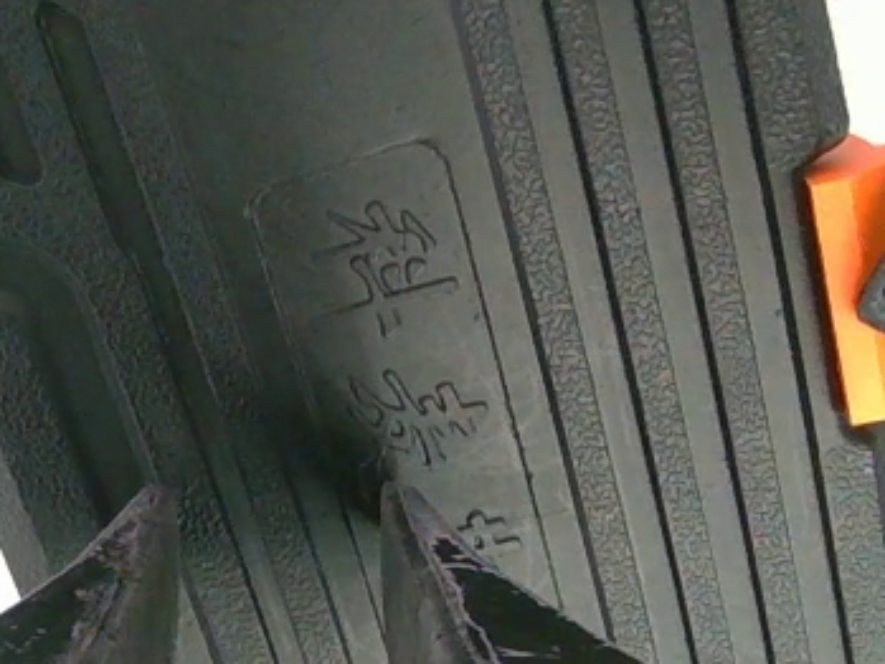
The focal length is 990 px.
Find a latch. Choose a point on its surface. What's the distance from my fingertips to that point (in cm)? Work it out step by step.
Where the fingertips would meet: at (282, 510), depth ~ 14.9 cm
Latch: at (855, 272), depth ~ 13.9 cm
Forward = object depth - fingertip depth = 13.9 - 14.9 = -1.0 cm
Right of the fingertips ~ 8.1 cm
Down from the fingertips ~ -3.5 cm
Straight-line distance = sqrt(forward**2 + right**2 + down**2) = sqrt((-1.0)**2 + 8.1**2 + (-3.5)**2) = 8.9 cm
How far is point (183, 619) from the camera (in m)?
0.153
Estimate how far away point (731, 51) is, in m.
0.134
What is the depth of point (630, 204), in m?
0.139
